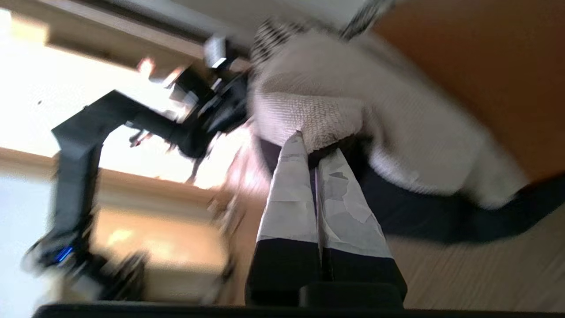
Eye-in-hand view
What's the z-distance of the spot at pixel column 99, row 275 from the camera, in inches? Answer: Close to 26.5 in.
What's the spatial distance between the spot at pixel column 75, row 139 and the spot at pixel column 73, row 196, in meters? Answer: Estimated: 0.131 m.
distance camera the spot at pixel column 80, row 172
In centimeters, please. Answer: Looks like 58.8 cm.
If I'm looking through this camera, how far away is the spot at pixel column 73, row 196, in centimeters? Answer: 60.7 cm from the camera.
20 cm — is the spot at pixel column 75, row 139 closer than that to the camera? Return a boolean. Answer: False
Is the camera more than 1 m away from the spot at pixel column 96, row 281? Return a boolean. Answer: False
